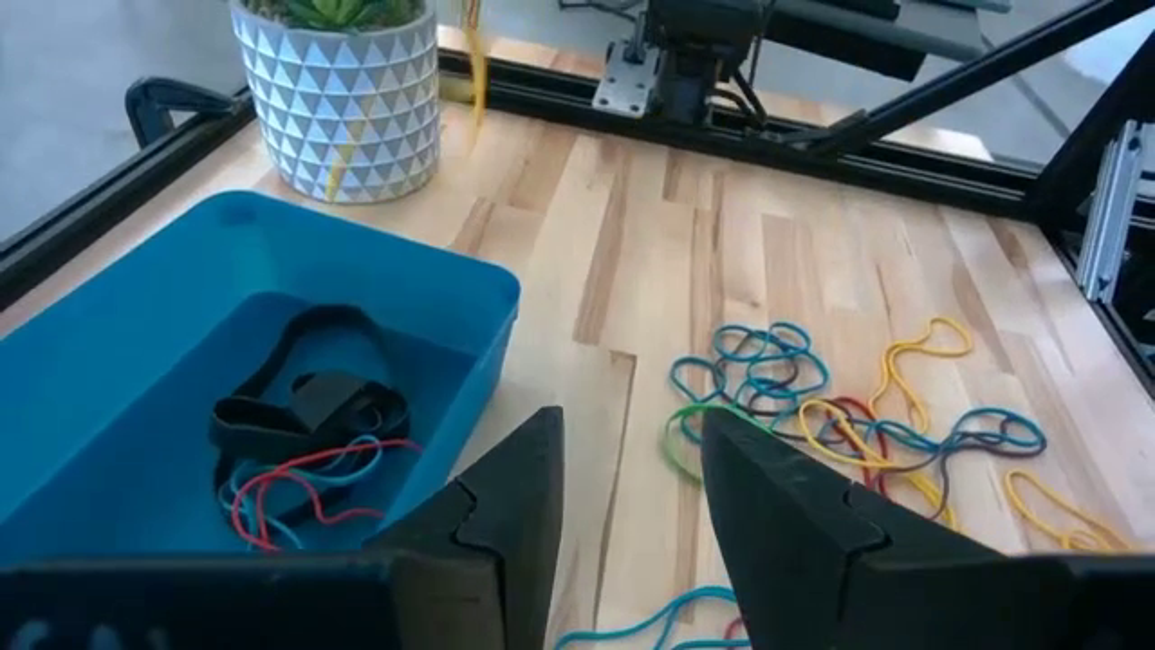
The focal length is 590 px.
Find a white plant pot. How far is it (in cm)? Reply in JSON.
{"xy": [343, 87], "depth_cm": 37.3}
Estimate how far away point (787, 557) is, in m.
0.072
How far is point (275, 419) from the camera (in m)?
0.272
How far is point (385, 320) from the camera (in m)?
0.352
